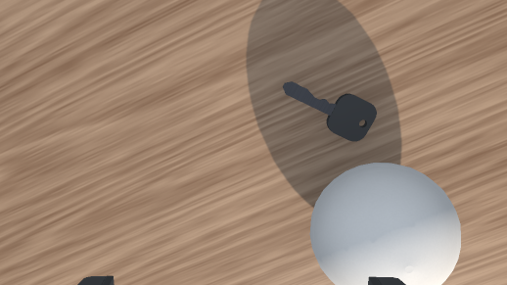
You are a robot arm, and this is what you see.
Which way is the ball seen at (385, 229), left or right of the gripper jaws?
Right
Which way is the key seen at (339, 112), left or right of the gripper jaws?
Right
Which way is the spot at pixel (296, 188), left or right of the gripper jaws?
Right
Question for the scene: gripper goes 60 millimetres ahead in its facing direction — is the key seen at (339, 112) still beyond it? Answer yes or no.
Yes
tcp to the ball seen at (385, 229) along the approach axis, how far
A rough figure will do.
Around 6 centimetres
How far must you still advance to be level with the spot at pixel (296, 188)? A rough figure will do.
Around 12 centimetres
